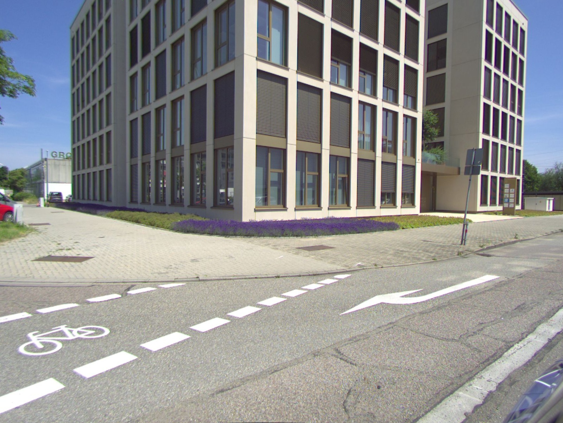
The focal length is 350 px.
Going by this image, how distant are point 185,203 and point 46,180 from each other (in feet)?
175

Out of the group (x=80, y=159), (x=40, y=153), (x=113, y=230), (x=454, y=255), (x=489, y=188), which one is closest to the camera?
(x=454, y=255)

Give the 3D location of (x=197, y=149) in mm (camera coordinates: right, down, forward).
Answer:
(-4768, -3349, 19582)

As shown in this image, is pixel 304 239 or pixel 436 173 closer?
pixel 304 239

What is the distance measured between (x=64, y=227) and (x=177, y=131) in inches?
389

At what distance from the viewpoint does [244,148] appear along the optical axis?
1631 cm

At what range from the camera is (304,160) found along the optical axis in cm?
1970

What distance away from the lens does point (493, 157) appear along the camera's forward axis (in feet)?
123

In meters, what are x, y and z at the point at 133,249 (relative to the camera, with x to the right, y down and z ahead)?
(-4.28, 1.06, 9.92)

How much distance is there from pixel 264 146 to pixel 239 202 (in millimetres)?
3012

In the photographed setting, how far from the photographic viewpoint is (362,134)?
912 inches

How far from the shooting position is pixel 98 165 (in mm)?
35505

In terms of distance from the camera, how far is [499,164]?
39.1 metres

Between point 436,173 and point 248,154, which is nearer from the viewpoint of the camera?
point 248,154

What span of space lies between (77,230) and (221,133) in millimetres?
8071

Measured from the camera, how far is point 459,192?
121 ft

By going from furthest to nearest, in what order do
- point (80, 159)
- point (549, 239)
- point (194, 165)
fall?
point (80, 159) → point (194, 165) → point (549, 239)

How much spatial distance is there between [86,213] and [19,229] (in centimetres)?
1184

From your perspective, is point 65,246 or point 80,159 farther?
point 80,159

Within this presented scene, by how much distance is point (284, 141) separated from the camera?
18058 mm

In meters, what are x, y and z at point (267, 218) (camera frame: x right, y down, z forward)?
(-0.71, 0.31, 17.38)

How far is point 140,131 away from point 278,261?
21.6 metres

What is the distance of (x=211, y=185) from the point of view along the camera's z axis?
60.6ft
